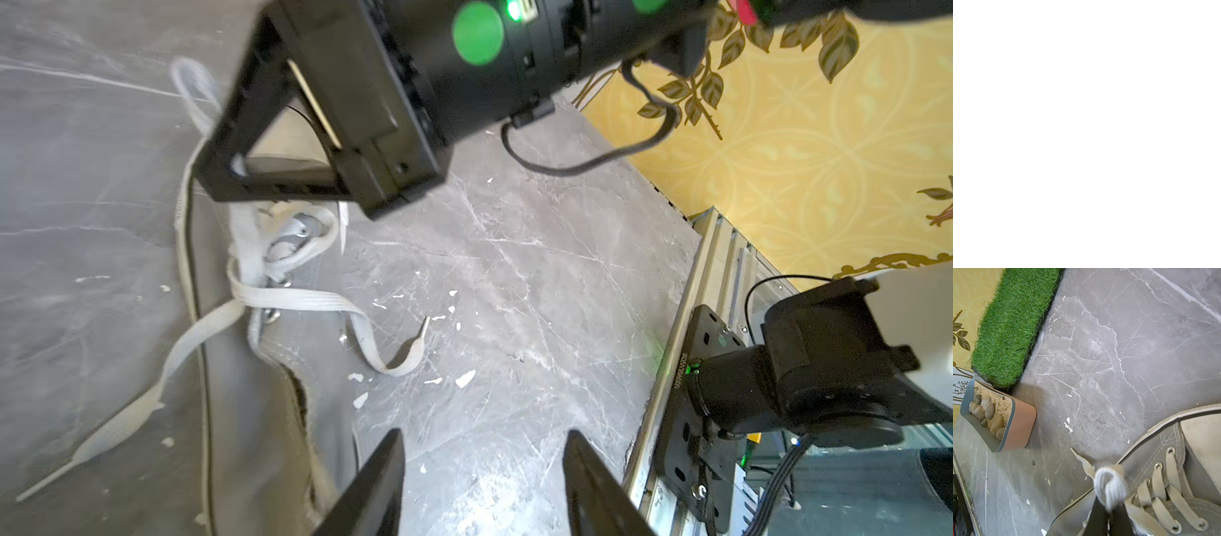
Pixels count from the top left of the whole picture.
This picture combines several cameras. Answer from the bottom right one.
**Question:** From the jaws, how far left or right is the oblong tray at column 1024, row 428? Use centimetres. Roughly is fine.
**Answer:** 15 cm left

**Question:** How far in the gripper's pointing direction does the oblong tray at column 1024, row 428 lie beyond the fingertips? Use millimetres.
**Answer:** 160 mm

